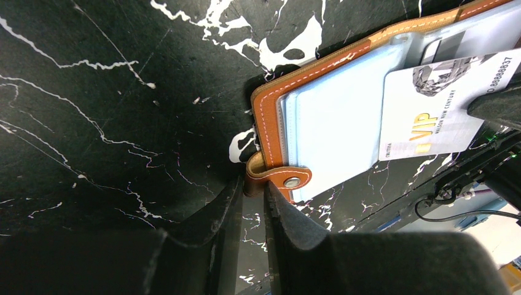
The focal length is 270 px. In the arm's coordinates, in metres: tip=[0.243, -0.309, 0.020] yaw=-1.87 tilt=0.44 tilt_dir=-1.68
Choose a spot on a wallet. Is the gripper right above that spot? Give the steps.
Wallet: at (317, 107)
Where the gripper would land: (251, 181)
Error right in the picture ~ 0.030 m
Error up in the picture ~ 0.047 m
Picture right, in the arm's axes = (cos(yaw), sin(yaw)) = (cos(-1.87), sin(-1.87)) = (-0.295, -0.956)
Picture up, in the arm's axes = (-sin(yaw), cos(yaw)) = (0.956, -0.295)
Move = error right * picture right + error up * picture up = 0.030 * (-0.295, -0.956) + 0.047 * (0.956, -0.295) = (0.036, -0.043) m
Goal = tip + move = (0.243, -0.309) + (0.036, -0.043) = (0.279, -0.352) m
Length of the move = sqrt(0.036**2 + (-0.043)**2) = 0.056 m
Lined up (within 0.02 m)? 0.056 >= 0.02, so no
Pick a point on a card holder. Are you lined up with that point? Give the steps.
Card holder: at (266, 169)
Where the gripper would land: (251, 181)
Error right in the picture ~ 0.008 m
Error up in the picture ~ 0.010 m
Picture right, in the arm's axes = (cos(yaw), sin(yaw)) = (cos(-1.87), sin(-1.87)) = (-0.295, -0.956)
Picture up, in the arm's axes = (-sin(yaw), cos(yaw)) = (0.956, -0.295)
Move = error right * picture right + error up * picture up = 0.008 * (-0.295, -0.956) + 0.010 * (0.956, -0.295) = (0.007, -0.011) m
Goal = tip + move = (0.243, -0.309) + (0.007, -0.011) = (0.250, -0.320) m
Length of the move = sqrt(0.007**2 + (-0.011)**2) = 0.013 m
Lined up (within 0.02 m)? 0.013 < 0.02, so yes
